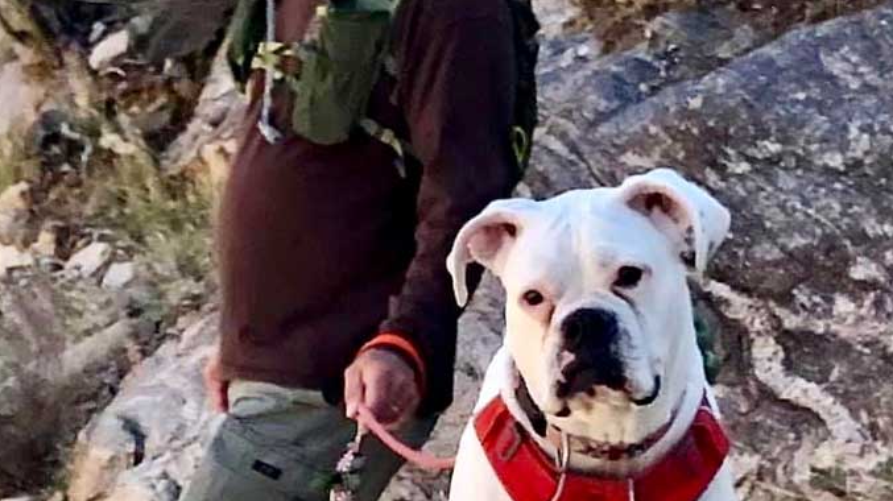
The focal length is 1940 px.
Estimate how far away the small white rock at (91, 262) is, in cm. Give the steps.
Edges: (66, 274), (111, 247)
Real span ≈ 20.6 cm
Span in pixels = √((111 - 66)² + (274 - 247)²) = 52 px
Distance = focal length × real span / span in pixels = 1940 × 20.6 / 52 = 768.5 cm
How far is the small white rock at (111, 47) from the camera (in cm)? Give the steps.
Edges: (89, 66), (129, 34)
Real span ≈ 22.5 cm
Span in pixels = √((129 - 89)² + (66 - 34)²) = 51 px
Distance = focal length × real span / span in pixels = 1940 × 22.5 / 51 = 855.9 cm
